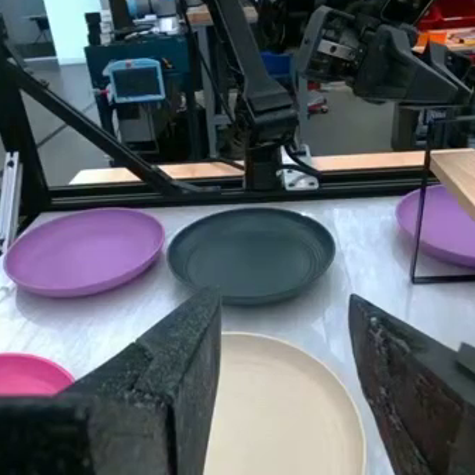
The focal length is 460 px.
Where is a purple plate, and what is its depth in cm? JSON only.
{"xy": [93, 248], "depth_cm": 59.3}
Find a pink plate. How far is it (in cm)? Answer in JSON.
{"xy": [2, 374], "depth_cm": 39.5}
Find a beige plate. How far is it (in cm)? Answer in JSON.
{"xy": [286, 430], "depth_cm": 34.0}
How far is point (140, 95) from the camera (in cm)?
250.4
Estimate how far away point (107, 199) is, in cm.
70.6
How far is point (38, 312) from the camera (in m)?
0.492
